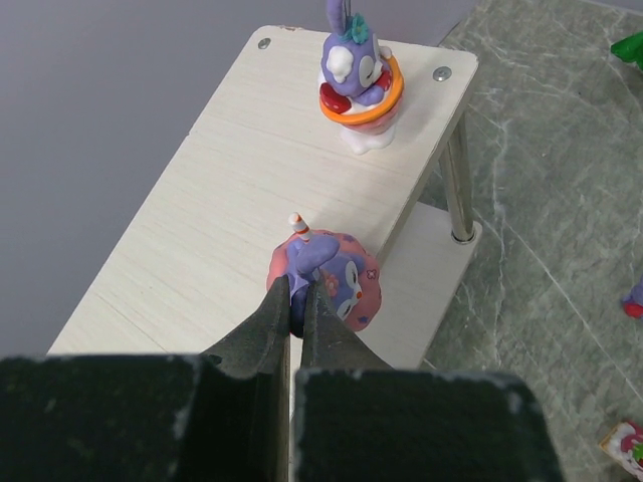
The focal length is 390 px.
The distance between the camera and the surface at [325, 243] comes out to 15.2 cm.
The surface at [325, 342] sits 8.7 cm from the camera.
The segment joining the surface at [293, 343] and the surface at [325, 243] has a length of 6.9 cm.
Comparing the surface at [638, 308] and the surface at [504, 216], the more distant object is the surface at [504, 216].
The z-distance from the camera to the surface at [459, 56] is 25.4 cm.
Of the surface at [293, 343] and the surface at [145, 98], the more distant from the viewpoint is the surface at [145, 98].
